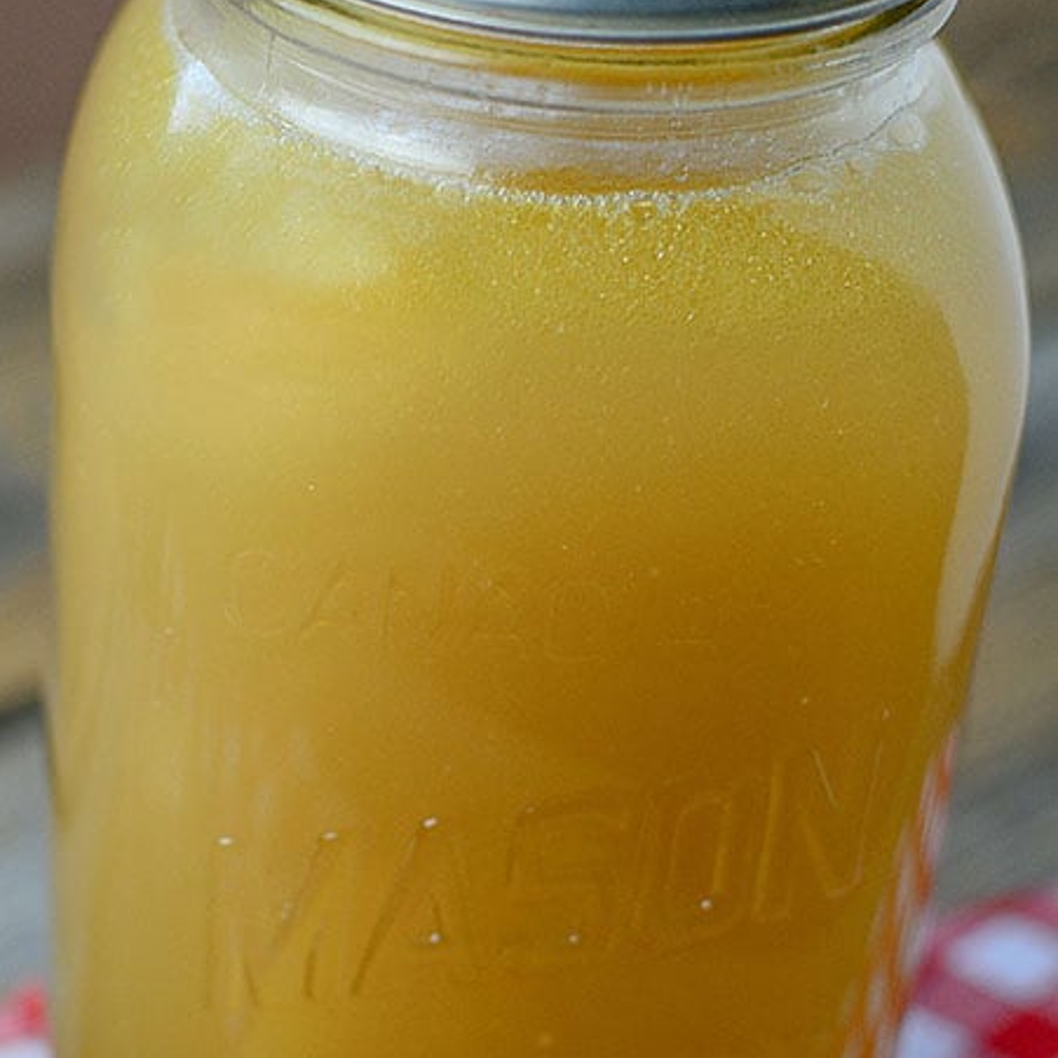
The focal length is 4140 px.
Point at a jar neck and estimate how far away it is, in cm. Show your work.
Pixel: (550, 83)
Opposite edges: (191, 48), (901, 111)
Span in pixels = √((901 − 191)² + (111 − 48)²) = 713 px
True span ≈ 8.1 cm
Depth = focal length × true span / span in pixels = 4140 × 8.1 / 713 = 47.0 cm
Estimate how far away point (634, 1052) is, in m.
0.517
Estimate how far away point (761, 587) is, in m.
0.481
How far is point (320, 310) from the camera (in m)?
0.474
